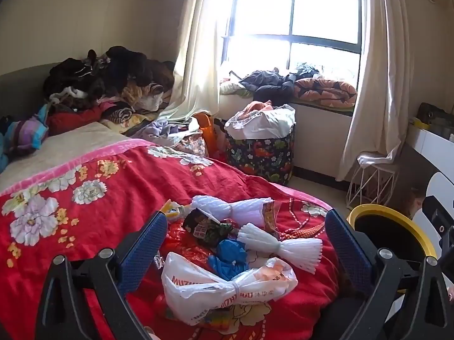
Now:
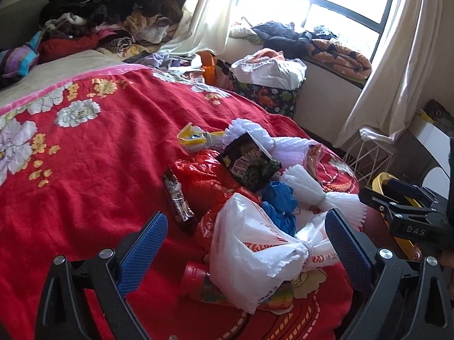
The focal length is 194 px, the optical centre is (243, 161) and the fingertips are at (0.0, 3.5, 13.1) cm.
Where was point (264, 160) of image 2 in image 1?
[215, 225]
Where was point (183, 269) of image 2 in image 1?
[158, 299]
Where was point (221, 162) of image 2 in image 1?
[185, 229]
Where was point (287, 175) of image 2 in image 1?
[240, 232]
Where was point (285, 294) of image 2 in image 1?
[222, 318]
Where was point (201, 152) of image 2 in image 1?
[176, 222]
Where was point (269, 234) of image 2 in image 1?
[200, 276]
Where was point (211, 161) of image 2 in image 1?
[179, 229]
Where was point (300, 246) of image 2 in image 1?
[220, 284]
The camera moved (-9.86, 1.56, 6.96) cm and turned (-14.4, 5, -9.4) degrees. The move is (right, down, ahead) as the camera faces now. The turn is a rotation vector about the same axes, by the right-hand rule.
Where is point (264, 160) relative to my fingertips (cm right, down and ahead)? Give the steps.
Match in image 1: (215, 225)
Lens distortion: small
With the camera's turn undone = (215, 225) rotated by (14.4, -5, 9.4) degrees = (193, 168)
Disparity in x = 193 − 264 = -71 px
Pixels from centre = 193 − 243 = -50 px
Depth = (focal length × move right − pixels from centre × move ahead) / disparity = (194 × (-9.86) − (-50) × 6.96) / (-71) = (-1912.84 − (-348)) / (-71) = -1564.84 / (-71) = 22.0 cm
Right of the camera = (x − centre x) × depth / focal length = (264 − 243) × 22.0 / 194 = 2.4 cm
Down from the camera = (y − centre y) × depth / focal length = (160 − 161) × 22.0 / 194 = -0.1 cm
Offset = (right, down, depth) − fingertips = (2.4, -0.1, 22.0) − (0.0, 3.5, 13.1) = (2.4, -3.6, 8.9) cm
Would closing now pinch that exact spot? no
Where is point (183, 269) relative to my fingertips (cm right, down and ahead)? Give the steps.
Match in image 1: (158, 299)
Lens distortion: too large to triangulate
Depth by eye ≈ 13.8 cm
Right of the camera ≈ -5.0 cm
Down from the camera ≈ 9.0 cm
Offset = (right, down, depth) − fingertips = (-5.0, 9.0, 13.8) − (0.0, 3.5, 13.1) = (-5.0, 5.5, 0.7) cm
Would closing now pinch that exact spot? no
